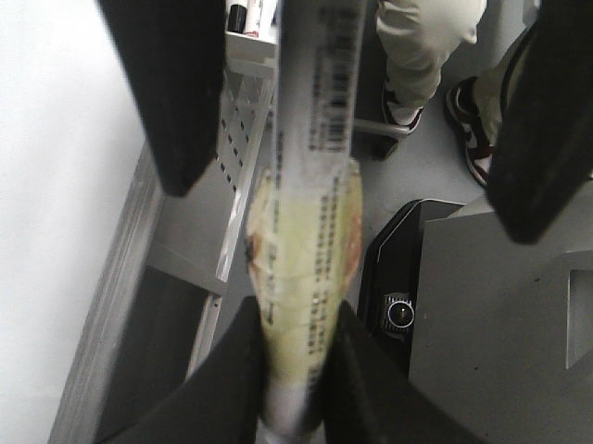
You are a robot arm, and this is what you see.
Q: Point (265, 17) and point (152, 147): which one is nearer to the camera?
a. point (152, 147)
b. point (265, 17)
A: a
Q: Point (64, 324) and point (359, 430): which one is nearer to the camera?
a. point (359, 430)
b. point (64, 324)
A: a
Q: Point (220, 80) and point (155, 64): which one is nearer to the camera?
a. point (220, 80)
b. point (155, 64)
A: b
Q: What's the 3D distance point (359, 430) to point (191, 149)?
a. 13 cm
b. 8 cm
c. 3 cm
d. 5 cm
A: d
Q: Please verify whether the lens is less than 20 cm from point (191, 149).
a. Yes
b. No
A: a
Q: Measure point (152, 147) to point (64, 324), straight line.
a. 9 cm
b. 35 cm
c. 17 cm
d. 4 cm
A: c
